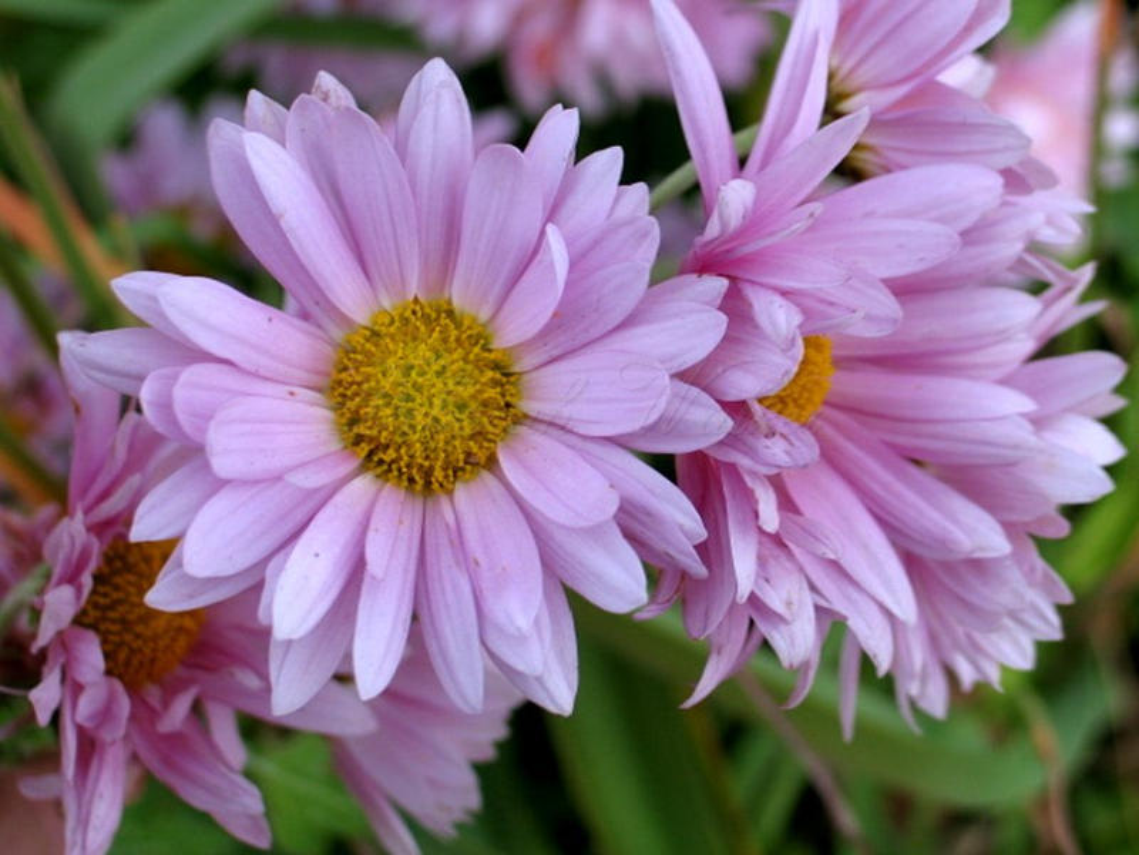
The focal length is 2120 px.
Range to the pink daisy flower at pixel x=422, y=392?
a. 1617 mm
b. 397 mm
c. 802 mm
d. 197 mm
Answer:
d. 197 mm
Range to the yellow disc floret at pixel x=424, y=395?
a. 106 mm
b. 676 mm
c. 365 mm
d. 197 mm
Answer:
d. 197 mm
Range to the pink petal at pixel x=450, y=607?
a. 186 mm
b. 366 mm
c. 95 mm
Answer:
a. 186 mm
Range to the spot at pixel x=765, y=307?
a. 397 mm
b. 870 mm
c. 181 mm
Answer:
c. 181 mm
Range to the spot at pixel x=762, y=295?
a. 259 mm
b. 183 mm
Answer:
b. 183 mm
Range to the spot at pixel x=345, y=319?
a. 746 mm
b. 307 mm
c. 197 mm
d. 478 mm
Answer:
c. 197 mm
